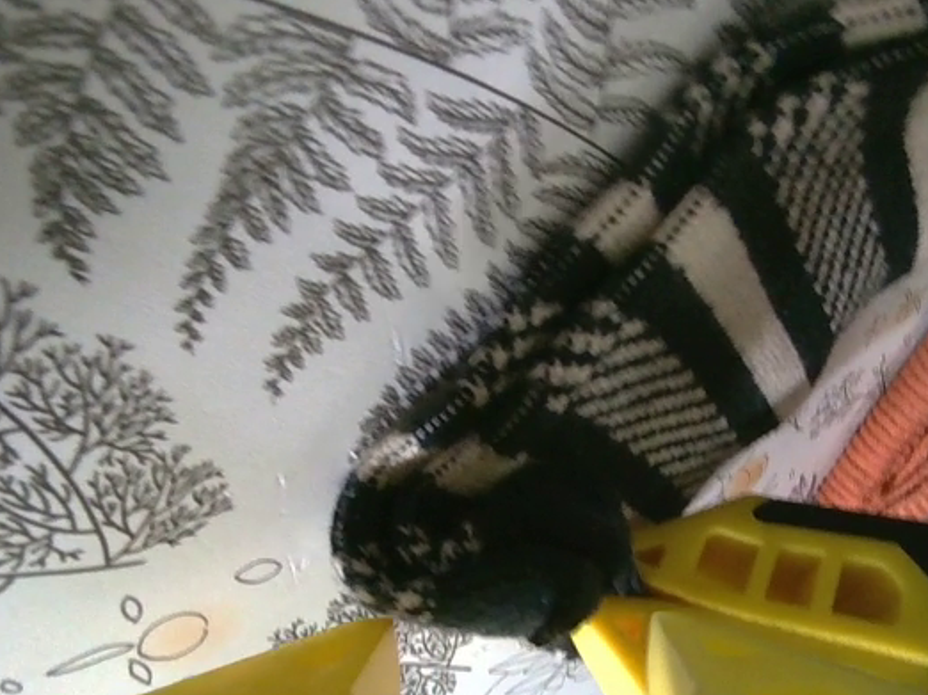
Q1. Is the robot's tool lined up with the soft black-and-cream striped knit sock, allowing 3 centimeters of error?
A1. No

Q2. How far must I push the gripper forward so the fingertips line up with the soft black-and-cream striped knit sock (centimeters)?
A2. Approx. 4.3 centimeters.

